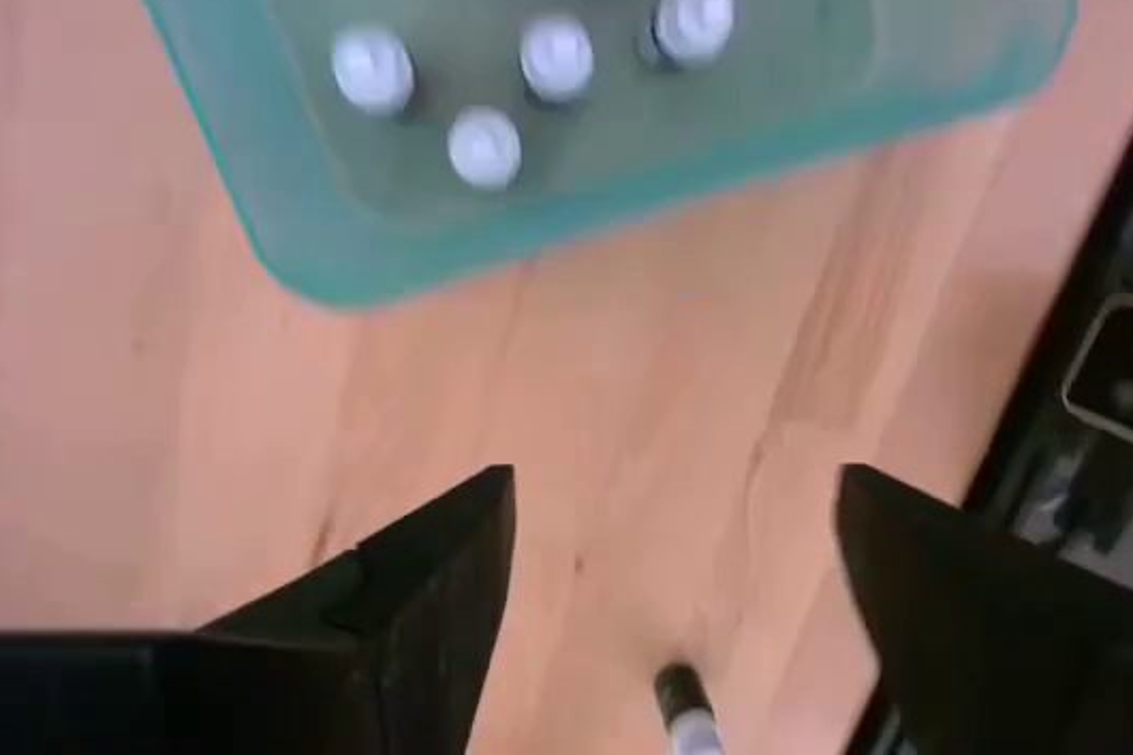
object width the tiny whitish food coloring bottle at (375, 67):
18 millimeters.
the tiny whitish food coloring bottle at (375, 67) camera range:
157 millimeters.
